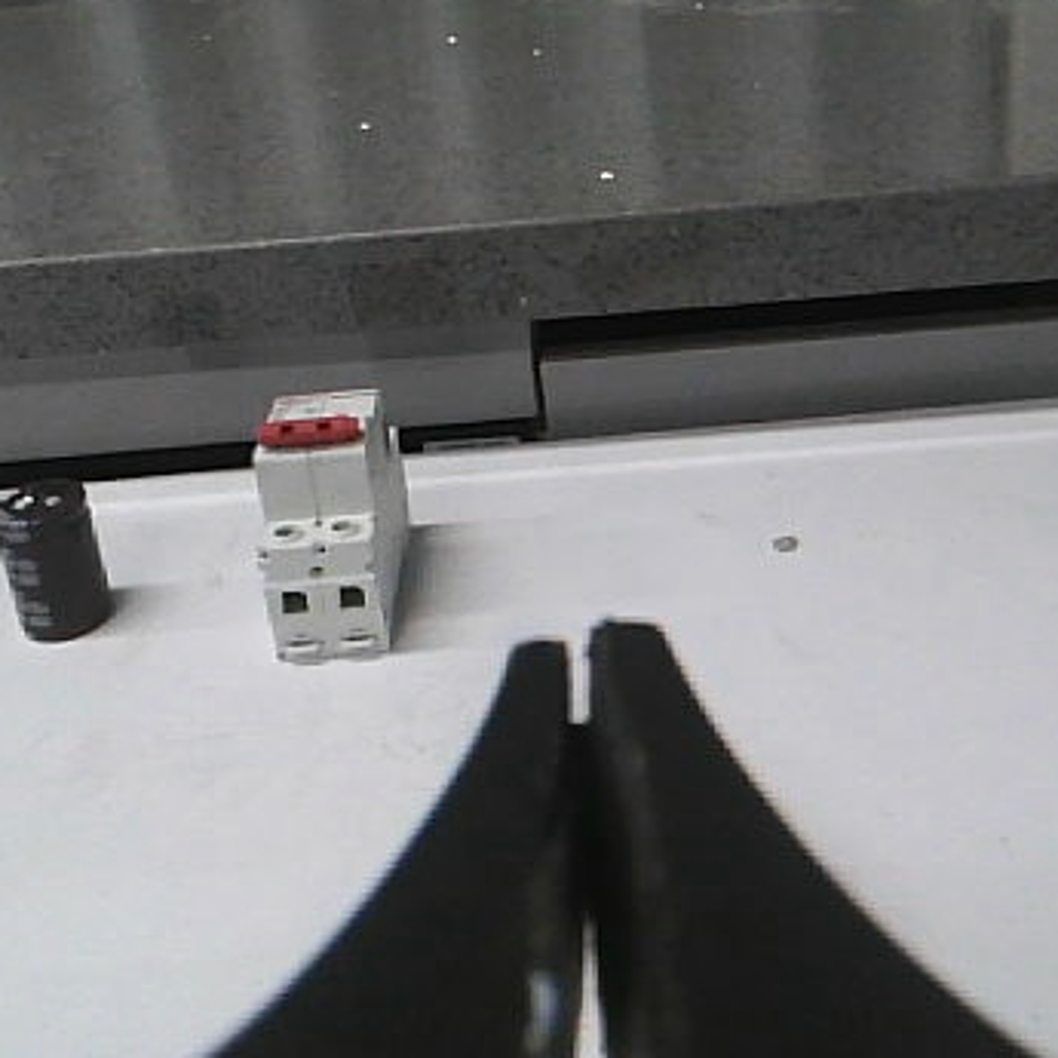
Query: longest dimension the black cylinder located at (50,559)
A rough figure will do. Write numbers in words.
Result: fifty-two millimetres
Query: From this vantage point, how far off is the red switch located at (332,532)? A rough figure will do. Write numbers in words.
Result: four hundred sixty-two millimetres
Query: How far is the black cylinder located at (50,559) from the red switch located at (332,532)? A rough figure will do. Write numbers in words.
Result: ninety-nine millimetres
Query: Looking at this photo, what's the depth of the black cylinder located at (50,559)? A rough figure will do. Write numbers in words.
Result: four hundred eighty-eight millimetres
